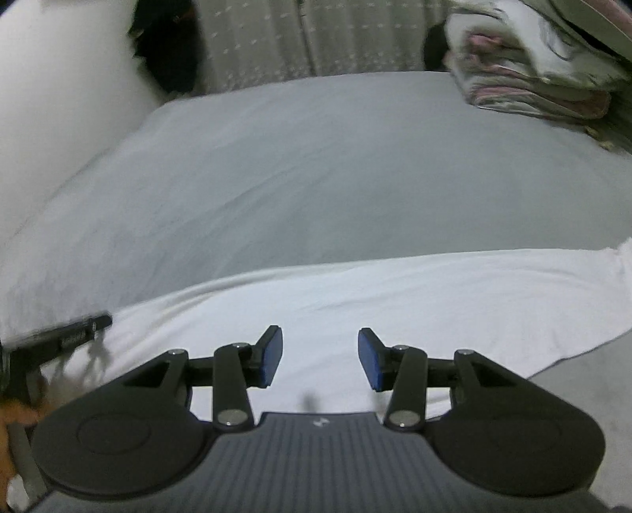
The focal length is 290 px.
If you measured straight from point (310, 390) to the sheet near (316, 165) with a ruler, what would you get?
Around 35.5 cm
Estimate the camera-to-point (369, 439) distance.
Around 4.8 cm
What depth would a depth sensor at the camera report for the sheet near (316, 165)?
Around 45.5 cm
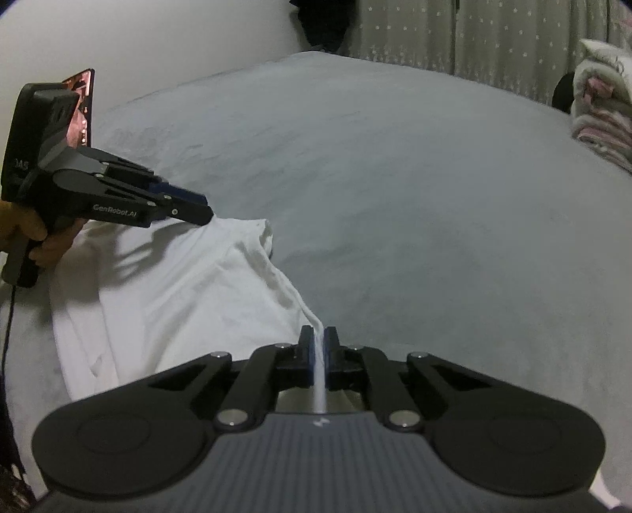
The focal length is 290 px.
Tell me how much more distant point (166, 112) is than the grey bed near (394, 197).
Around 34.2 cm
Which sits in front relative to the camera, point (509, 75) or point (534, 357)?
Point (534, 357)
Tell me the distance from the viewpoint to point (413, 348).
Around 14.6 cm
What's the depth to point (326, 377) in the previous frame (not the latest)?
Around 20.6 cm
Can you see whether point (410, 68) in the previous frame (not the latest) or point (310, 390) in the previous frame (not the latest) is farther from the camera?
Point (410, 68) in the previous frame (not the latest)
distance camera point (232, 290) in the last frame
Around 16.0 cm
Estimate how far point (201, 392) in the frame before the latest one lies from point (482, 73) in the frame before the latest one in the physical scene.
Around 90.4 cm
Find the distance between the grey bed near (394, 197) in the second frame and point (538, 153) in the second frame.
Around 35.2 cm
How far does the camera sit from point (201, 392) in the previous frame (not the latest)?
Around 19.7 cm
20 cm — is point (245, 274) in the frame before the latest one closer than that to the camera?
No
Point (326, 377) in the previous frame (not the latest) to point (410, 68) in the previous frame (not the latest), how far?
Around 224.0 cm
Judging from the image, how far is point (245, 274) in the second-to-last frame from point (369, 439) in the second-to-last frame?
Around 26.6 cm
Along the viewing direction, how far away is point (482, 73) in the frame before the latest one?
Around 58.7 cm
